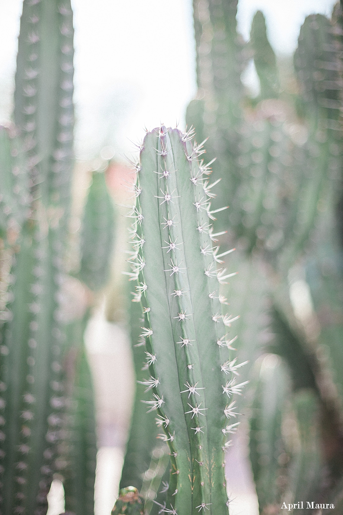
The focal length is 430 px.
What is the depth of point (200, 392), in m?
0.73
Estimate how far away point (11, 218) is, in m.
0.97
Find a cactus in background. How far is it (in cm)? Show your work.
Position in the image: (97, 235)
Edges: (94, 290), (100, 173)
Apparent span = sqrt((100 - 94)**2 + (290 - 173)**2) = 117 px
Real span ~ 33.0 cm
Distance = focal length * real span / apparent span = 430 * 33.0 / 117 = 121.3 cm
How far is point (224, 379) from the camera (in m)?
0.73
